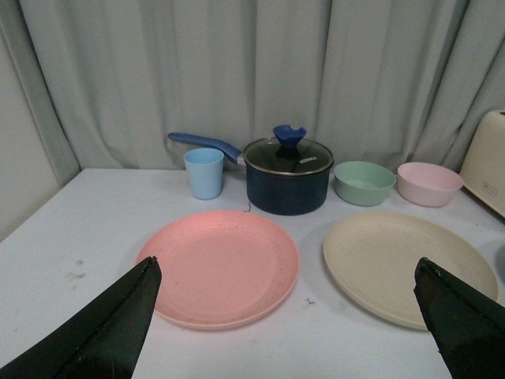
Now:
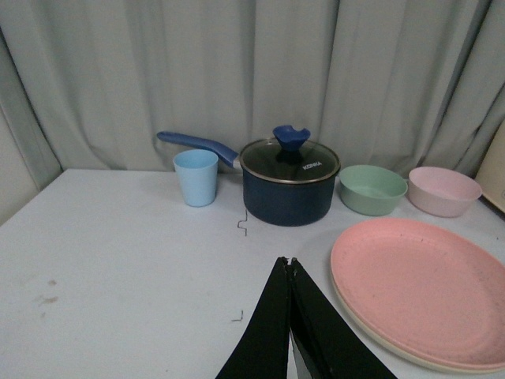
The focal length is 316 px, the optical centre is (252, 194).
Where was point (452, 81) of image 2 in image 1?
[434, 84]
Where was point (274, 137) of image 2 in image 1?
[274, 136]
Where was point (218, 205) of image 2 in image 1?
[223, 198]
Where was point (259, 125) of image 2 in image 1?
[261, 125]
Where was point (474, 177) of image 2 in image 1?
[459, 170]
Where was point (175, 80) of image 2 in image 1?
[185, 86]
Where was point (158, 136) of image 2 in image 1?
[169, 136]
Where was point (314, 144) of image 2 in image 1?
[311, 142]
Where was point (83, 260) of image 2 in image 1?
[105, 245]
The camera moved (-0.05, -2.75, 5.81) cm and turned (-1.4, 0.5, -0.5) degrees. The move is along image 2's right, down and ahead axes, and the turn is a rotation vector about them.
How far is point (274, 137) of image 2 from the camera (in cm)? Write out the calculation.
In image 1: (274, 136)
Lens distortion: small
Corrected for the turn = (274, 136) rotated by (1.4, -0.5, 0.5) degrees = (272, 128)
Disparity in y = 128 − 137 = -9 px, too small to triangulate
Estimated depth ≈ 59.3 cm
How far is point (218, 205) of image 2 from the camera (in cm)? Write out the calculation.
In image 1: (223, 198)
Lens distortion: small
Corrected for the turn = (223, 198) rotated by (1.4, -0.5, 0.5) degrees = (220, 190)
Disparity in y = 190 − 205 = -15 px
Pixels from centre = 190 − 194 = -4 px
Depth = (focal length × move down − pixels from centre × move ahead) / disparity = (316 × (-2.75) − (-4) × 5.81) / (-15) = (-869 − (-23.24)) / (-15) = -845.76 / (-15) = 56.4 cm
